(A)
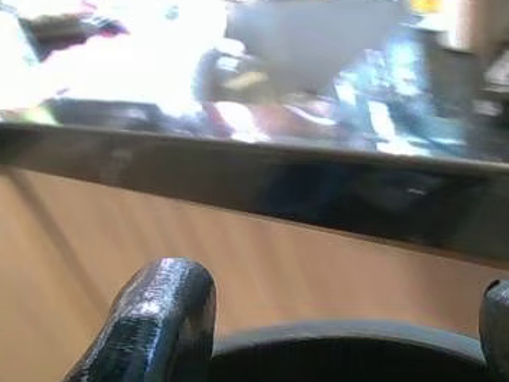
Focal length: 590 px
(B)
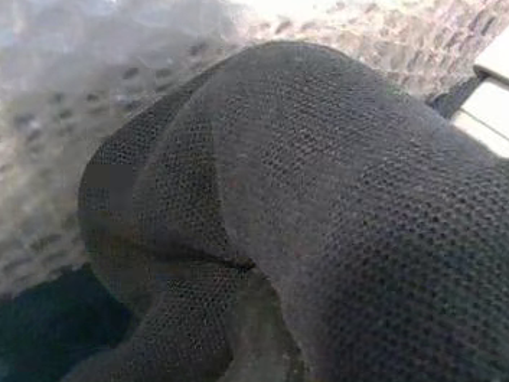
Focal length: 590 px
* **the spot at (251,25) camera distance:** 124 millimetres
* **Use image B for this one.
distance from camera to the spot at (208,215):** 96 millimetres
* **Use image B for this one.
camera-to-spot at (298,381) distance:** 61 millimetres
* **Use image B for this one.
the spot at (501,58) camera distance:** 117 millimetres
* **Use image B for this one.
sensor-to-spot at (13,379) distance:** 179 millimetres
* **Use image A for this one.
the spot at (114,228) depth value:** 902 millimetres
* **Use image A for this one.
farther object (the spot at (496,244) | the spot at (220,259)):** the spot at (220,259)
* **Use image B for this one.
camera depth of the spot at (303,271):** 60 millimetres
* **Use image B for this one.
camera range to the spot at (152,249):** 110 millimetres
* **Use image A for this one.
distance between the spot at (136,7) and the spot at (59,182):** 351 millimetres
